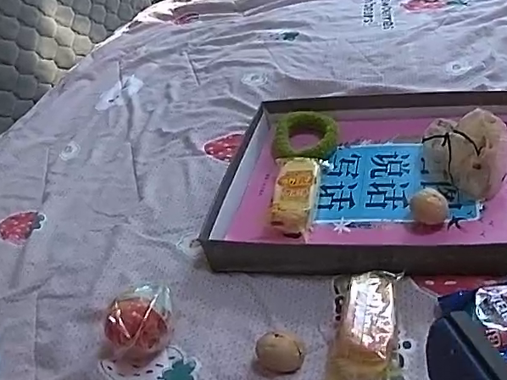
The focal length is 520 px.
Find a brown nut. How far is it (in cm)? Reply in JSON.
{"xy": [280, 351], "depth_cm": 33.3}
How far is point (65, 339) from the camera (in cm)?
40.5
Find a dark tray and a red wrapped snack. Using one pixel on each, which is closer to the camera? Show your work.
Dark tray: at (356, 255), depth: about 39.4 cm
Red wrapped snack: at (137, 326), depth: about 35.3 cm
Depths: 35.3 < 39.4
Closer to the camera: red wrapped snack
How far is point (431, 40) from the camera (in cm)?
66.6
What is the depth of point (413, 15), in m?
0.775
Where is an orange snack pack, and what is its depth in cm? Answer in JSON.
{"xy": [366, 326], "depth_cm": 32.7}
